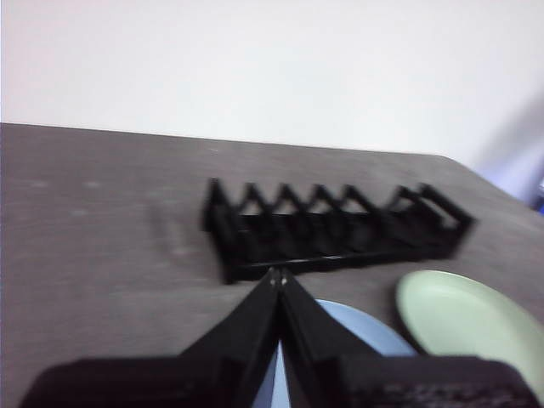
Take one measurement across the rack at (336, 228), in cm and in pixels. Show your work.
Real size ≈ 40.4 cm
Edge pixels: (204, 230), (464, 237)
Size in the image = √((464 - 204)² + (237 - 230)²) = 260 px
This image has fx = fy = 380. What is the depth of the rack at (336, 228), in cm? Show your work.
Depth = focal length · real size / size in the image = 380 · 40.4 / 260 = 59.0 cm
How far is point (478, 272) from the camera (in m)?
0.613
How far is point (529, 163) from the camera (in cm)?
136.0
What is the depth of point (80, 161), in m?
0.592
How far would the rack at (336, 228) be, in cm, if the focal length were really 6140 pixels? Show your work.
Depth = focal length · real size / size in the image = 6140 · 40.4 / 260 = 954.1 cm
